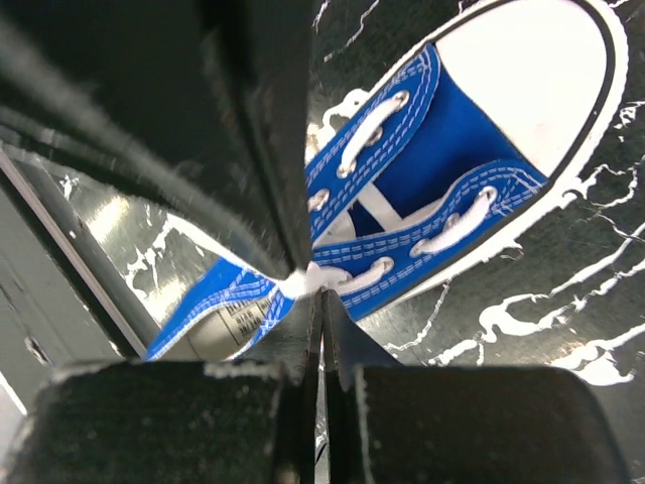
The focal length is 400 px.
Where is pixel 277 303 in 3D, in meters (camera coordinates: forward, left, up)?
(0.160, 0.020, -0.023)

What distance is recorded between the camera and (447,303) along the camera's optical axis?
0.667 feet

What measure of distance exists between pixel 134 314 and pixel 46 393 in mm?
274

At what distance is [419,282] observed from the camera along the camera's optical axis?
182 mm

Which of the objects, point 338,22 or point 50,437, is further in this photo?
point 338,22

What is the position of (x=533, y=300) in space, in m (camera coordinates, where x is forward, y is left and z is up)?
(0.190, -0.100, -0.026)

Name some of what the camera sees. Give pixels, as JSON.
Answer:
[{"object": "white lace", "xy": [302, 280]}]

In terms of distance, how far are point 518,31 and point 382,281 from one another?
0.105m

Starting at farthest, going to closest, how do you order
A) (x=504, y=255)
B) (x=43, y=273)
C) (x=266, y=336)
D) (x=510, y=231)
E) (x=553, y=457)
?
(x=43, y=273)
(x=504, y=255)
(x=510, y=231)
(x=266, y=336)
(x=553, y=457)

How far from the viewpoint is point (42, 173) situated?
0.285 m

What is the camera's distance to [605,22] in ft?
0.442

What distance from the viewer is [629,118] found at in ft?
0.547

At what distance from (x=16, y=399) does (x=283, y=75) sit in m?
0.401

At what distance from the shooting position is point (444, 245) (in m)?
0.154

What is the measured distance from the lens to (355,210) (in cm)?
16.3

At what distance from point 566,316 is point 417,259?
86 millimetres

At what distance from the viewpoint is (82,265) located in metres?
0.292

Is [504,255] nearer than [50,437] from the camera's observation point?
No
